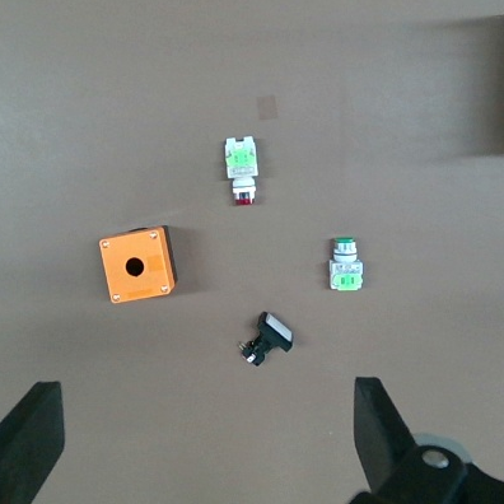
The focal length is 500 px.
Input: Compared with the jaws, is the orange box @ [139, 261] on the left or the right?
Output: Left
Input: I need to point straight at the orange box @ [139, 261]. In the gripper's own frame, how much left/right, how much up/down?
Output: Left: 113 mm, down: 42 mm
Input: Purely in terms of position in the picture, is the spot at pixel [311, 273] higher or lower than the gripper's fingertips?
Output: Higher
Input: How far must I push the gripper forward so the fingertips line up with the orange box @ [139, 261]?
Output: 414 mm
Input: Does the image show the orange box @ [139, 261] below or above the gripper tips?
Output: Above
